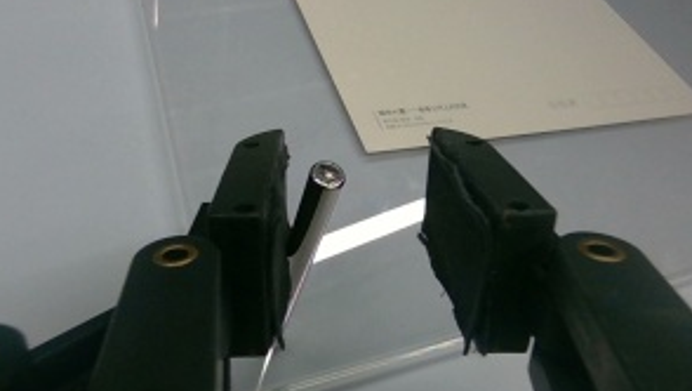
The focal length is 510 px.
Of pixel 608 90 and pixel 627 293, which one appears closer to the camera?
pixel 627 293

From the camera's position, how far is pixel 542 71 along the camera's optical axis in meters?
0.24

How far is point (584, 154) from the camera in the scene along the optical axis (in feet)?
0.71

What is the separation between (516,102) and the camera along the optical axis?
226mm

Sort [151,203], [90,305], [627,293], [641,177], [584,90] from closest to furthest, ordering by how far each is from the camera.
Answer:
[627,293], [90,305], [151,203], [641,177], [584,90]

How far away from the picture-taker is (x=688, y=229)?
7.95 inches

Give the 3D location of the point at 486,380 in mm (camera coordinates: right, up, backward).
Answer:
(38, -51, -142)

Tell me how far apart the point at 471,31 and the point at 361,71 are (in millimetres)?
73

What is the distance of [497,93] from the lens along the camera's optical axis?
0.23 meters

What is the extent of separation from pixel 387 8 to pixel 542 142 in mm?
97

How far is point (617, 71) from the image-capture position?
261 mm

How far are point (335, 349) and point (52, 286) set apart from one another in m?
0.07

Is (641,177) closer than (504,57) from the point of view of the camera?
Yes

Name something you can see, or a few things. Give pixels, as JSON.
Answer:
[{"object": "small metal pin", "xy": [311, 232]}]

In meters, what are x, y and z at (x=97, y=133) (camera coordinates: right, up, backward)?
(-0.080, 0.020, -0.160)

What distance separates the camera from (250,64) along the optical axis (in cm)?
20.0

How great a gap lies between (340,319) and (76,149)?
0.10 metres

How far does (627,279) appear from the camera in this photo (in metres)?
0.07
